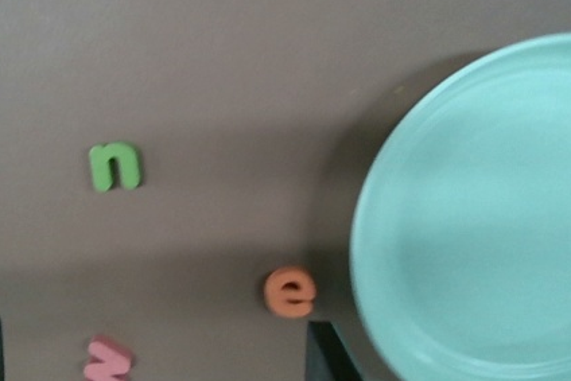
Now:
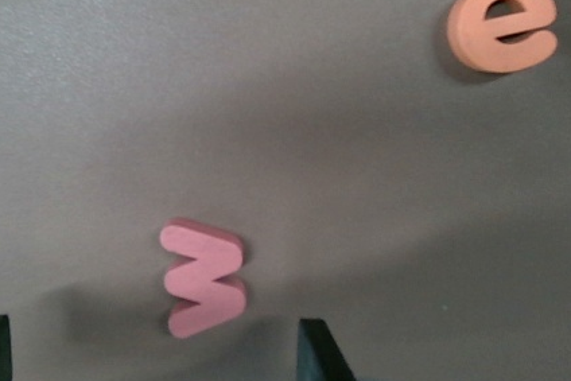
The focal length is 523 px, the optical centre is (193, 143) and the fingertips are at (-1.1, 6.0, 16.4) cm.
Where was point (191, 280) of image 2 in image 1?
[98, 372]
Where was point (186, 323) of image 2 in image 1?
out of view
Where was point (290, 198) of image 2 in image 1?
[164, 341]
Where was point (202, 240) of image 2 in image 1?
[111, 353]
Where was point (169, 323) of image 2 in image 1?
out of view
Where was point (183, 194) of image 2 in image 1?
[108, 324]
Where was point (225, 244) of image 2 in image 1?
[123, 357]
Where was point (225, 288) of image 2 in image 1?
out of view
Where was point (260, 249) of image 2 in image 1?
[141, 362]
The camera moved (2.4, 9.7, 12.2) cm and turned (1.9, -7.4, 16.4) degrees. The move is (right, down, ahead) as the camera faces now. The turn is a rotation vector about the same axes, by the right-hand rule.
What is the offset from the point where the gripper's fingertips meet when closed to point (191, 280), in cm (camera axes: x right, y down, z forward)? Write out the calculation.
Match in image 1: (98, 372)
Lens distortion: small
With the camera's turn undone = (98, 372) rotated by (-1.9, 7.4, -16.4) degrees = (236, 399)
Parallax in y = 399 - 280 = 119 px
Pixels from centre = 399 - 143 = 256 px
Depth = (focal length × move down - pixels from centre × move ahead) / parallax = (523 × 9.7 - 256 × 12.2) / 119 = (5073.1 - 3123.2) / 119 = 1949.9 / 119 = 16.4 cm
Right of the camera = (x - centre x) × depth / focal length = (191 - 193) × 16.4 / 523 = -0.1 cm
Down from the camera = (y - centre y) × depth / focal length = (280 - 143) × 16.4 / 523 = 4.3 cm
Offset = (right, down, depth) - fingertips = (-0.1, 4.3, 16.4) - (-1.1, 6.0, 16.4) = (1.0, -1.7, 0.0) cm
Between the fingers? maybe
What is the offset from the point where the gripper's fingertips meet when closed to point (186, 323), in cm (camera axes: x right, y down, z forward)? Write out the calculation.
Match in image 1: out of view, so can't triangulate
Depth by eye ≈ 15.9 cm
Right of the camera = (x - centre x) × depth / focal length = (186 - 193) × 15.9 / 523 = -0.2 cm
Down from the camera = (y - centre y) × depth / focal length = (323 - 143) × 15.9 / 523 = 5.5 cm
Offset = (right, down, depth) - fingertips = (-0.2, 5.5, 15.9) - (-1.1, 6.0, 16.4) = (0.9, -0.5, -0.5) cm
Between the fingers? yes
